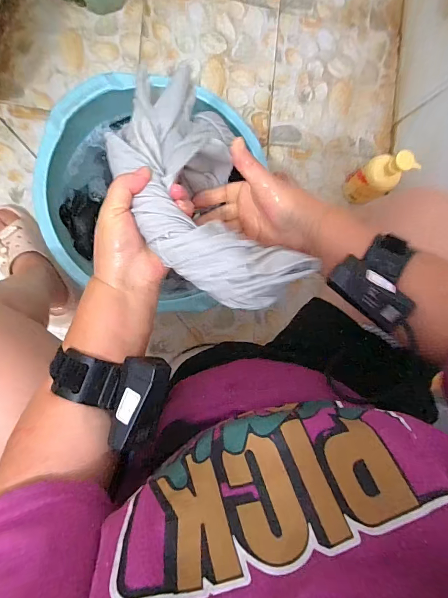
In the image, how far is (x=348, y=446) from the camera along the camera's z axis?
204mm

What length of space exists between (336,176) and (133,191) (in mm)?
679

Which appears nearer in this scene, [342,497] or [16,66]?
[342,497]

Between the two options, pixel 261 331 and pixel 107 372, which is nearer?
pixel 107 372

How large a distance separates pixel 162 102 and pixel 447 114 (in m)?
0.643

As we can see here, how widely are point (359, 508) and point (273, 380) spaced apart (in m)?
0.191

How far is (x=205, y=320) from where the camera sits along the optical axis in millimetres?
810

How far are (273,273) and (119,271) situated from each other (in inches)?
5.11

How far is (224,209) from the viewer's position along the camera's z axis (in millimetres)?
400

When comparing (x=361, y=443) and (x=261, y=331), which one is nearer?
(x=361, y=443)

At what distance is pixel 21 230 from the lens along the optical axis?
0.676m

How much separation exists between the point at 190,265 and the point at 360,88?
0.818 m

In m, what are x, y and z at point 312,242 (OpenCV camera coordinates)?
(0.086, -0.055, 0.344)

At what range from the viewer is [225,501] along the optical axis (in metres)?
0.201

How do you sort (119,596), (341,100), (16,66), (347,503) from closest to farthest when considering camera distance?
(119,596), (347,503), (16,66), (341,100)

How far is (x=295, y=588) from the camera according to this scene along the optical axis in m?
0.168

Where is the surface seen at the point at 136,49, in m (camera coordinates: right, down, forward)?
(-0.189, -0.540, 0.764)

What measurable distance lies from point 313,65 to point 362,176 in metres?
0.311

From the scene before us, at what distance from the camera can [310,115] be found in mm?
836

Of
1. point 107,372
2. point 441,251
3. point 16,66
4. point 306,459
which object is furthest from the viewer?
point 16,66

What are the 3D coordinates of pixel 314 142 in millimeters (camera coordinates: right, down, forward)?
(215, -372, 839)

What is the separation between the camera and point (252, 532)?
19.2 centimetres

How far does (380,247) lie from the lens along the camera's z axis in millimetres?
319
